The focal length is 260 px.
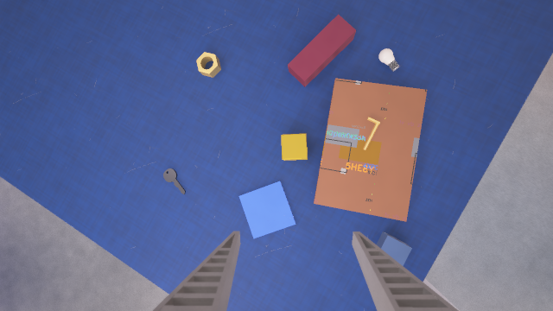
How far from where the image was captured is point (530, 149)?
96.7 cm

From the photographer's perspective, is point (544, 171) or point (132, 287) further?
point (132, 287)

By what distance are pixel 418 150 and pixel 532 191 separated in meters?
0.955

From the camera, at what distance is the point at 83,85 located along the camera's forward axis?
45.3 cm

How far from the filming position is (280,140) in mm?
402

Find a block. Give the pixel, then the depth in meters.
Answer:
(394, 247), 0.349 meters

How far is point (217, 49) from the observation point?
425mm

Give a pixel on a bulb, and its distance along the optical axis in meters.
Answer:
(388,59), 0.372 meters

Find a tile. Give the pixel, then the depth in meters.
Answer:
(267, 210), 0.395 meters

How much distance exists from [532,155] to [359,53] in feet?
3.343

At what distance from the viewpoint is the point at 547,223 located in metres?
0.945

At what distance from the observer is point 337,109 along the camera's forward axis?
376mm

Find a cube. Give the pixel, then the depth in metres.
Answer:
(294,147), 0.363 metres

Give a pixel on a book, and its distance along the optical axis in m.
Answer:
(384, 156), 0.364 m

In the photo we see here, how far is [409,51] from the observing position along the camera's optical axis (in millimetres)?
385

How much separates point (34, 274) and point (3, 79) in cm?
118.5

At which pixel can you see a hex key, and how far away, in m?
(372, 131), 0.364 m

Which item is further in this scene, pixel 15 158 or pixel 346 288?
pixel 15 158

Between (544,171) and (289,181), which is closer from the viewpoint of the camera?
(289,181)

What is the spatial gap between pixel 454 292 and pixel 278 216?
0.979 m

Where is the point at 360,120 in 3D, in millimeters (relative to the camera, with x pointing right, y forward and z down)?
(121, 371, -50)

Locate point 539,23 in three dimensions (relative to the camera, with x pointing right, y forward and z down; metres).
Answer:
(0.370, 0.364, -0.185)

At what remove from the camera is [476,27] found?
1.229 feet
